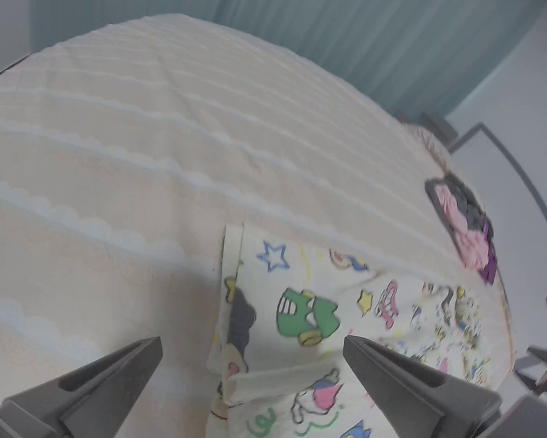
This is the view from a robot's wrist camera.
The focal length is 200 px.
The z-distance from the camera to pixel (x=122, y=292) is 96 millimetres.
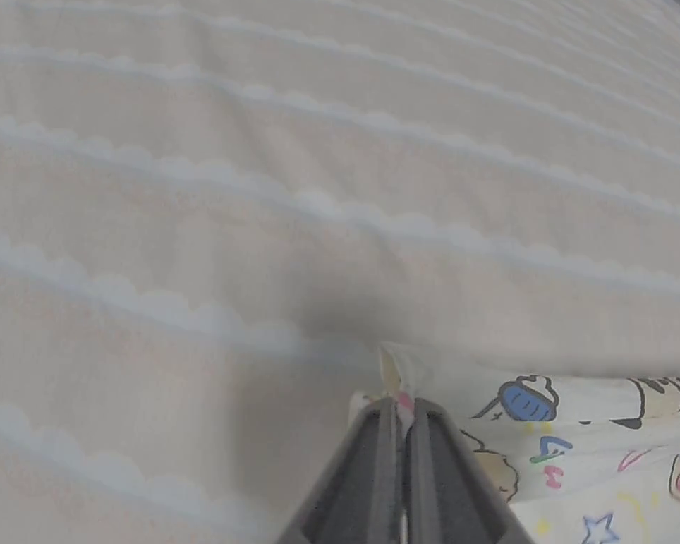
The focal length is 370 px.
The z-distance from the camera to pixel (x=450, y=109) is 247 millimetres.
